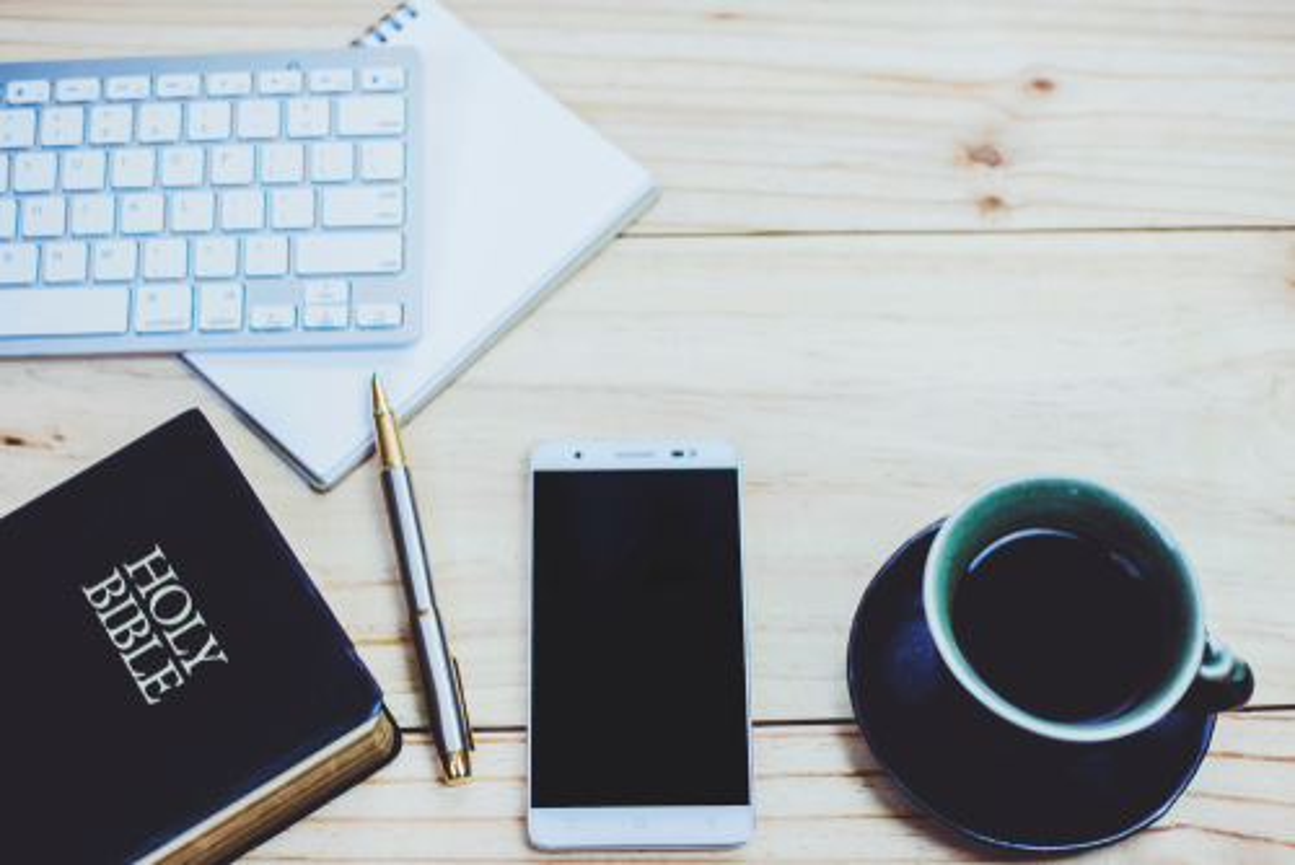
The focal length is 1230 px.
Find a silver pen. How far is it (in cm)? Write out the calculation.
Position in the image: (420, 599)
Edges: (374, 376), (462, 780)
Size in the image = sqrt((462 - 374)**2 + (780 - 376)**2) = 413 px
Actual size ~ 15.3 cm
Distance from the camera = focal length * actual size / size in the image = 1230 * 15.3 / 413 = 45.6 cm
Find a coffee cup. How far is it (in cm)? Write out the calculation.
Position in the image: (1073, 612)
Edges: (936, 537), (1239, 705)
Size in the image = sqrt((1239 - 936)**2 + (705 - 537)**2) = 346 px
Actual size ~ 11.4 cm
Distance from the camera = focal length * actual size / size in the image = 1230 * 11.4 / 346 = 40.5 cm
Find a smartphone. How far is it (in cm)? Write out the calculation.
Position in the image: (641, 646)
Edges: (641, 438), (641, 848)
Size in the image = 848 - 438 = 410 px
Actual size ~ 15.3 cm
Distance from the camera = focal length * actual size / size in the image = 1230 * 15.3 / 410 = 45.9 cm
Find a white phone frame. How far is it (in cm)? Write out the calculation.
Position in the image: (656, 817)
Edges: (635, 438), (646, 848)
Size in the image = sqrt((646 - 635)**2 + (848 - 438)**2) = 410 px
Actual size ~ 14.8 cm
Distance from the camera = focal length * actual size / size in the image = 1230 * 14.8 / 410 = 44.4 cm
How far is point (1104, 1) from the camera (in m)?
0.539
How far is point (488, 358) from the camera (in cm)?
50.1
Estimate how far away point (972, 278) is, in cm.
50.7
